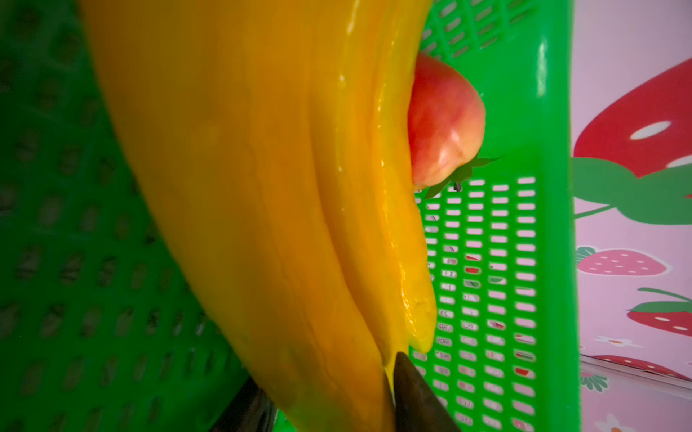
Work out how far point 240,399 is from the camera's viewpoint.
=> 2.8 inches
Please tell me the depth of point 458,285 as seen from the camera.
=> 5.5 inches
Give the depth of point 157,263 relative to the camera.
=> 2.8 inches
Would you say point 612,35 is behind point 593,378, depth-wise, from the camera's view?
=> No
